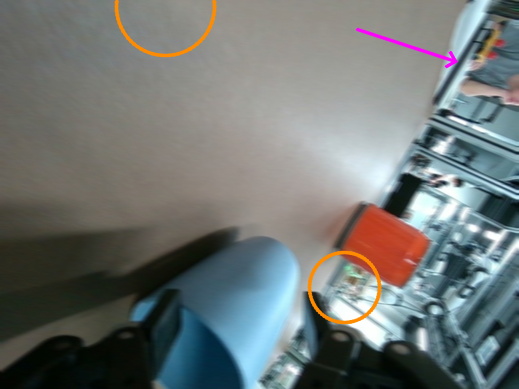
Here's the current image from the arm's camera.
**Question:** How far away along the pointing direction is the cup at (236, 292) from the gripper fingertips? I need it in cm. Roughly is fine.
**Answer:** 1

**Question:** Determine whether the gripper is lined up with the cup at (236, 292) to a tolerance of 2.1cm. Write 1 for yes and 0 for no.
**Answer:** 1

